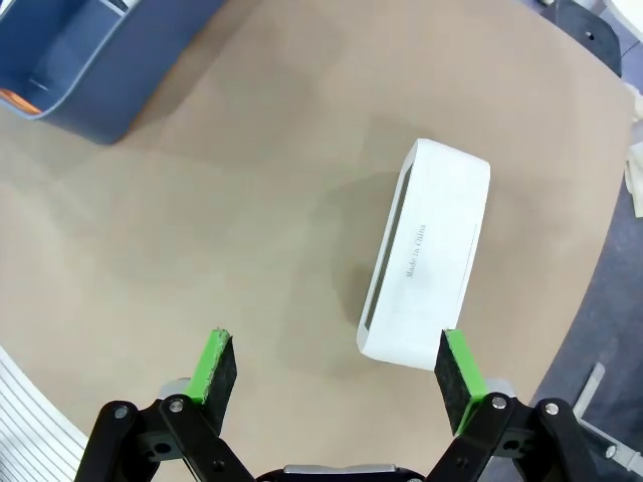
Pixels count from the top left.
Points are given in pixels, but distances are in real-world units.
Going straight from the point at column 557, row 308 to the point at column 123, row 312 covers 14.2 in.
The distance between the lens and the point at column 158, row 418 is 3.5 in.
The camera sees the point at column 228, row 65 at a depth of 11.2 in.
